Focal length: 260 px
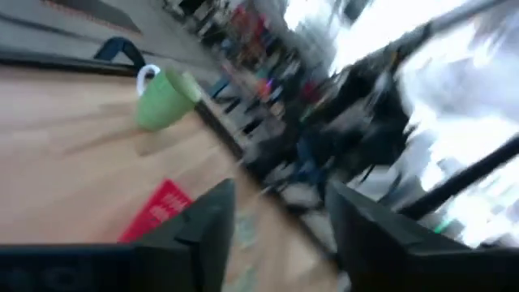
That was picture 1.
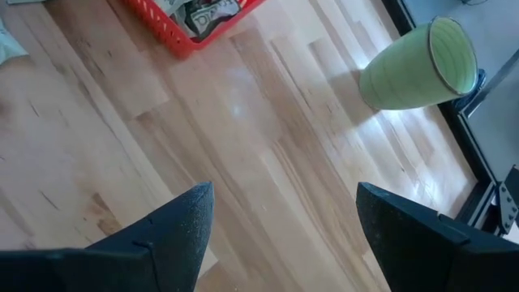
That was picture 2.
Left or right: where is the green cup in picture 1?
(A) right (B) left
B
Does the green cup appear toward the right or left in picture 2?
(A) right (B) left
A
